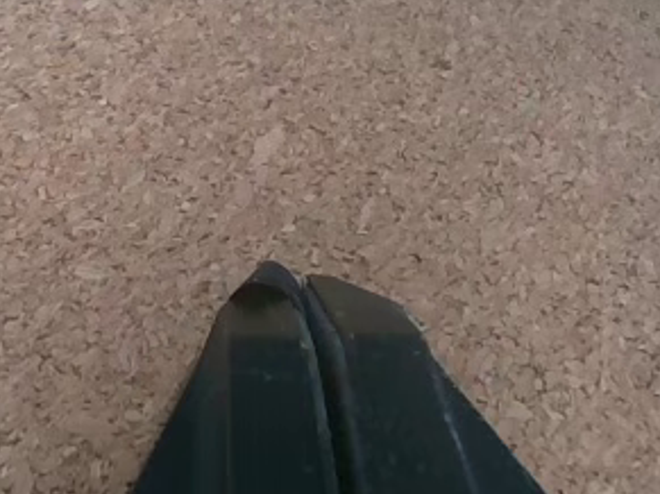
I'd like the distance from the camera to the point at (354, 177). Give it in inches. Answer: It's 4.9in away.
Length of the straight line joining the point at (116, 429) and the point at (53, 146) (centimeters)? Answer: Somewhere around 4.4cm.
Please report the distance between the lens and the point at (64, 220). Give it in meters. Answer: About 0.111m from the camera.
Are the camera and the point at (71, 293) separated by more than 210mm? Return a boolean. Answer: False
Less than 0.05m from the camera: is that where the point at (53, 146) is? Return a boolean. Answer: False
